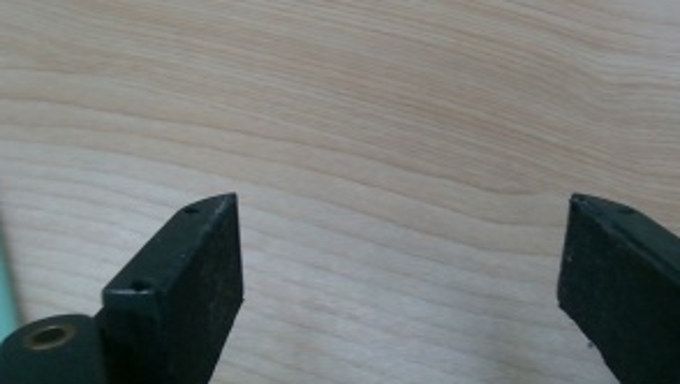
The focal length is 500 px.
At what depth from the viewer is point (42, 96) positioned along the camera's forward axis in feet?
0.585

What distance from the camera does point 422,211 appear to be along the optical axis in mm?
146

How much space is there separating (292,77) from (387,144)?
0.043 metres

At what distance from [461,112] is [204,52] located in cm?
9.3

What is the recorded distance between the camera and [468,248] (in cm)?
13.9

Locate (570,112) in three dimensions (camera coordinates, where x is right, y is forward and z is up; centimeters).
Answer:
(7.4, 15.8, 2.6)

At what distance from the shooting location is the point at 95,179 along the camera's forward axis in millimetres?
160

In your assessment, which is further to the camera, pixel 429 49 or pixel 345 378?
pixel 429 49

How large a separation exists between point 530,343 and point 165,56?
0.153 metres

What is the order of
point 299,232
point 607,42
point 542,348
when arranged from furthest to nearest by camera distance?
point 607,42 → point 299,232 → point 542,348

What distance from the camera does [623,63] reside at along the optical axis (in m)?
0.166

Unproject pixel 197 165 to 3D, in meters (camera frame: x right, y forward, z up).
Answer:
(-0.044, 0.160, 0.008)

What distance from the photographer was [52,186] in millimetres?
160

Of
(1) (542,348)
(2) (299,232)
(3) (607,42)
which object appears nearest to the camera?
(1) (542,348)

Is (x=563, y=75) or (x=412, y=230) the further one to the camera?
(x=563, y=75)

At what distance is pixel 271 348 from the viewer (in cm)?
13.1

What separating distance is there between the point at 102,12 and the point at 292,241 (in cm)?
12.5

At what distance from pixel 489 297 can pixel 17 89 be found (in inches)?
6.82

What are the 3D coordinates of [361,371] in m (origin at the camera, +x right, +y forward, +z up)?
(0.006, 0.127, -0.045)

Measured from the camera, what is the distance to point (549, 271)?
5.29 inches

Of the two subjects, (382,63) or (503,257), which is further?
(382,63)

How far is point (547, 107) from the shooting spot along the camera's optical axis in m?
0.160
